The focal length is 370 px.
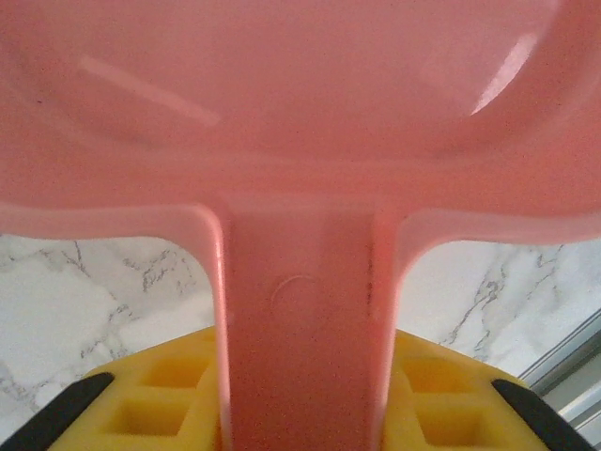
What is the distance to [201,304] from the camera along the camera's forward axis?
4.75 inches

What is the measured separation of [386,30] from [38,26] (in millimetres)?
73

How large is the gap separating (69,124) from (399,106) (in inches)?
2.85

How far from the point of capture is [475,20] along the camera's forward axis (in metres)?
0.079

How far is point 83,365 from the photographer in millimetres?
131

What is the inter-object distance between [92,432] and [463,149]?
8.6 cm

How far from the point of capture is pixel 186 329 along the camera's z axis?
0.125 m

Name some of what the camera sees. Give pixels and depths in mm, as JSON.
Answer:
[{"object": "pan", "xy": [300, 113], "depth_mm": 83}]

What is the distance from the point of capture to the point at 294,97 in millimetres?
82

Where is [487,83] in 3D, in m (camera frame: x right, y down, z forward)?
(0.043, -0.032, 0.084)

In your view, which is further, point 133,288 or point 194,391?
point 133,288

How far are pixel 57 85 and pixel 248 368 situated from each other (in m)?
0.071

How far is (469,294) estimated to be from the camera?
126mm

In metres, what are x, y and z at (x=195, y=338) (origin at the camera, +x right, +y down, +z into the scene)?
(-0.022, 0.025, 0.079)

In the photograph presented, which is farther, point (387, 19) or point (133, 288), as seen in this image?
point (133, 288)

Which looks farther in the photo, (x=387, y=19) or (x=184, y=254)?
(x=184, y=254)

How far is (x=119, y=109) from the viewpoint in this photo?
3.20 inches

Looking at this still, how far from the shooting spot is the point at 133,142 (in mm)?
81
